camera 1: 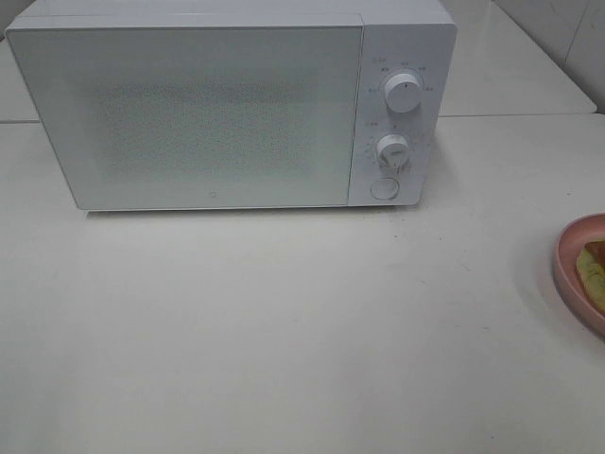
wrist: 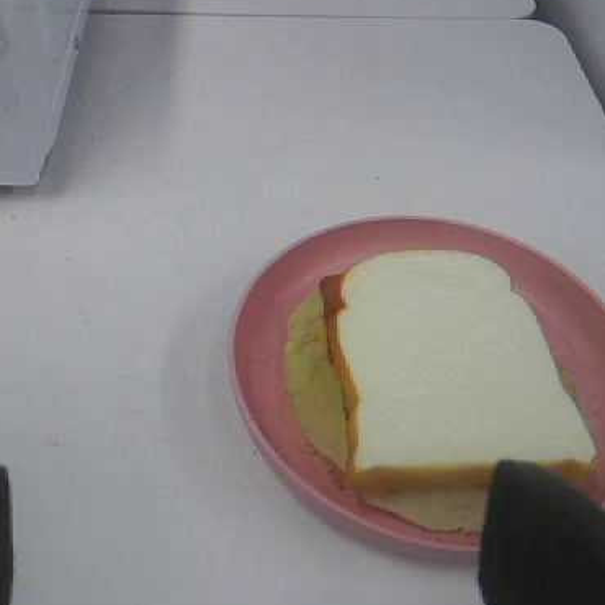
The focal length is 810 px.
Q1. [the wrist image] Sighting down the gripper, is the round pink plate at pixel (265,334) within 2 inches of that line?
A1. no

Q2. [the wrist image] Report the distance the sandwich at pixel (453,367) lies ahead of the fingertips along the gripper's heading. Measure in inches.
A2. 9.8 inches

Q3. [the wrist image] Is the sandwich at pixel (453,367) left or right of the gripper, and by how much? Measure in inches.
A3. right 4.1 inches

